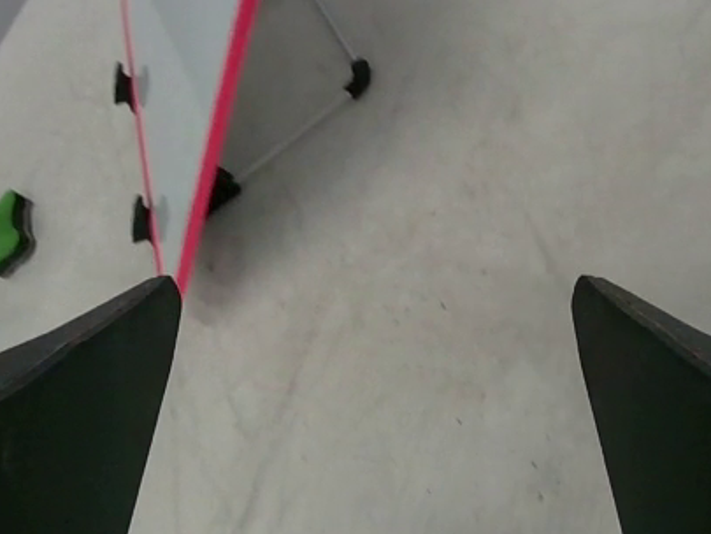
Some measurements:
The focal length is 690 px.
In this image, is the spot at pixel (502, 473) over 400 mm away from the camera? Return a boolean.
false

Straight-line distance, the spot at pixel (422, 79) to the spot at pixel (487, 213)? A rough figure will do. Reply in plain English.
roughly 102 mm

Kindly provide the distance between the spot at pixel (378, 85) and the spot at pixel (151, 223). A rough figure will do. Reply in plain English.
About 162 mm, straight-line.

Please verify whether the lens is less than 500 mm from the spot at pixel (473, 97). Return a boolean.
true

Please determine whether the spot at pixel (646, 102) is closer to the camera than the spot at pixel (378, 85). Return a boolean.
true

Of the two, the spot at pixel (422, 79) and the spot at pixel (487, 213), which is closest to the camera? Reply in plain English.
The spot at pixel (487, 213) is closer.

For this image, is the spot at pixel (151, 223) less than 200 mm away from the camera? Return a boolean.
false

